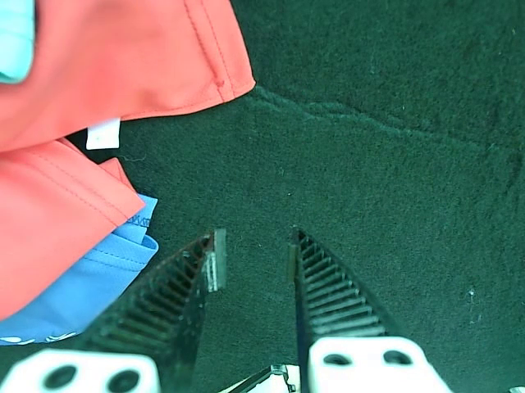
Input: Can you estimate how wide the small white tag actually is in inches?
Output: 0.6 inches
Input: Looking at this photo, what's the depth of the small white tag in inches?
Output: 7.6 inches
